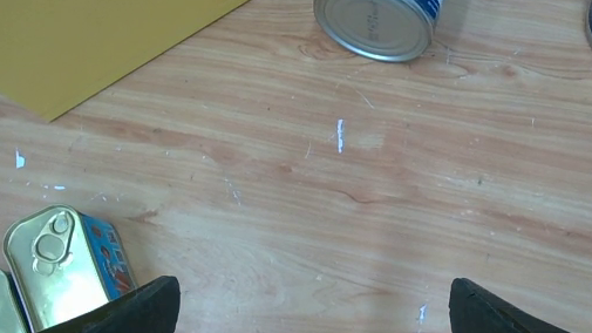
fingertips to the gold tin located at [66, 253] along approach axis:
3.7 in
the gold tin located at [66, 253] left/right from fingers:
6.5 in left
